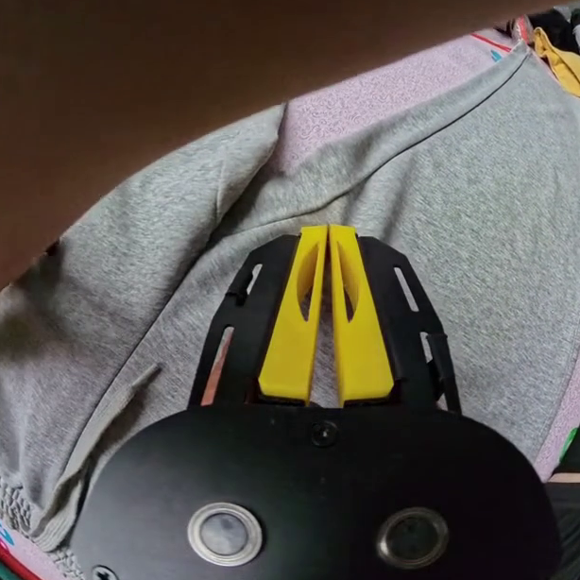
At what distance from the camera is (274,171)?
191mm

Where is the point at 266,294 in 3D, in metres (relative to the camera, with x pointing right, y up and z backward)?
(-0.008, -0.002, -0.091)

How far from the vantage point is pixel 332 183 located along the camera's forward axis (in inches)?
7.42

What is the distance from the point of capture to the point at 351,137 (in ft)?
0.640

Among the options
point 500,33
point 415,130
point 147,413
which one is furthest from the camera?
point 500,33

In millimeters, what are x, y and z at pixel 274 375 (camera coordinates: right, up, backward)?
(-4, -23, -72)

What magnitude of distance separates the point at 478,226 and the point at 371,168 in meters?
0.115

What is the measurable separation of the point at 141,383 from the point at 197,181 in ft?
0.463

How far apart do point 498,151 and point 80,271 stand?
1.432ft

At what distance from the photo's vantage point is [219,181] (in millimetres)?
168

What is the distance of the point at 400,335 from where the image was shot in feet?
0.250

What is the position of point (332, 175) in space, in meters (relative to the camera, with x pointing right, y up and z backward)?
(0.032, 0.088, -0.189)

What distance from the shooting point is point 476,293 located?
0.612 feet

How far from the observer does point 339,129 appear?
0.683 feet

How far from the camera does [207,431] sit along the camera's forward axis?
55 mm

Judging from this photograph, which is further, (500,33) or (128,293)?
(500,33)

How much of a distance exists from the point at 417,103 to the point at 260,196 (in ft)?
0.731

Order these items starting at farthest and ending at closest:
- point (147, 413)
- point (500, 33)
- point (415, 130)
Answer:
point (500, 33) → point (415, 130) → point (147, 413)

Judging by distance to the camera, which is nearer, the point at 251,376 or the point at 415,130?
the point at 251,376

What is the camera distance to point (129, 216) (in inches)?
7.05

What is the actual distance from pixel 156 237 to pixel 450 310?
22.4 centimetres

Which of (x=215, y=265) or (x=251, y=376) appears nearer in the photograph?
(x=251, y=376)

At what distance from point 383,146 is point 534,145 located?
27.3 cm
